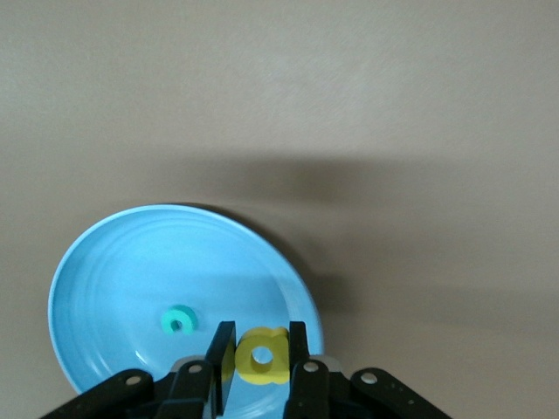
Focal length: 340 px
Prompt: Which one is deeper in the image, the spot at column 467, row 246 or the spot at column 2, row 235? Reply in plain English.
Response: The spot at column 2, row 235, by depth.

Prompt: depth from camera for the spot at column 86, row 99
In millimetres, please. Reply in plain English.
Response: Looks like 227mm.

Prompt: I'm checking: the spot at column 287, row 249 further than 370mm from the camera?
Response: no

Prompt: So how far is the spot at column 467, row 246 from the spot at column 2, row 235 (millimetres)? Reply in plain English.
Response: About 342mm.

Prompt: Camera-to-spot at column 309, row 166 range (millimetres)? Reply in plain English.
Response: Somewhere near 221mm.

